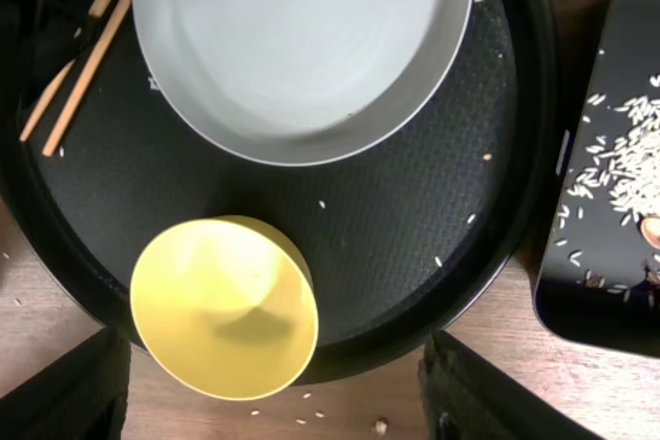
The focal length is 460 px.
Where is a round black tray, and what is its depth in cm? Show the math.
Location: (371, 211)
Edges: (36, 249), (552, 114)
Size in pixels = sqrt((552 - 36)^2 + (249 - 114)^2) = 533 px
Physical size: about 34.8 cm
Depth = focal length * physical size / size in pixels = 460 * 34.8 / 533 = 30.0 cm
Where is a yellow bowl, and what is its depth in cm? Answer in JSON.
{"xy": [224, 309], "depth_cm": 32.3}
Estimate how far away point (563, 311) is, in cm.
25.6
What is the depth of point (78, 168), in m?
0.334
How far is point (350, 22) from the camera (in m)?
0.259
